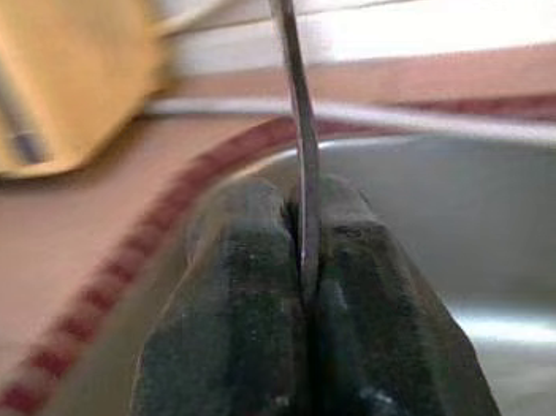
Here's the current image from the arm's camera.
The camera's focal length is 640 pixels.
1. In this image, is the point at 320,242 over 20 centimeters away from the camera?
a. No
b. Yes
a
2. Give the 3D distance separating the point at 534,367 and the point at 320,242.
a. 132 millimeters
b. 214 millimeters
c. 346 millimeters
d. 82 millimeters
c
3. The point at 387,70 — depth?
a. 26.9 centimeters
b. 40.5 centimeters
b
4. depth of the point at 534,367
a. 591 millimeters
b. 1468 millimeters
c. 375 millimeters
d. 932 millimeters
c
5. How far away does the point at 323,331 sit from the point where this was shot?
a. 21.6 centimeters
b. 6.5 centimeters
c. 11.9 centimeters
b
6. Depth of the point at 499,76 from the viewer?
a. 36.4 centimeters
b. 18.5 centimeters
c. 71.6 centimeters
a
